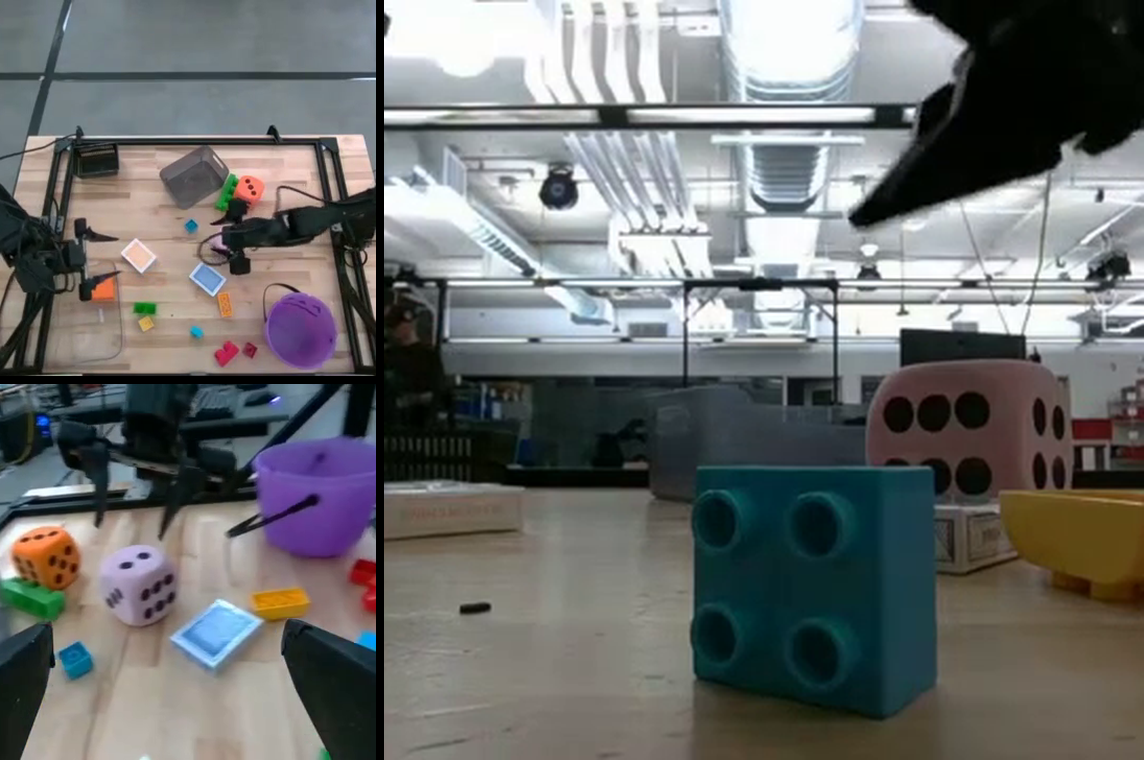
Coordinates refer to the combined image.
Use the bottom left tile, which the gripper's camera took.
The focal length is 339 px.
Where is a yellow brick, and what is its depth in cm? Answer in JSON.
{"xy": [282, 602], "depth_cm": 41.1}
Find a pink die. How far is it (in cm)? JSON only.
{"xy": [139, 585], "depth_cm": 40.4}
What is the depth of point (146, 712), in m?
0.34
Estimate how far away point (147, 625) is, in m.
0.45
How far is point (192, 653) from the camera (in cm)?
37.6
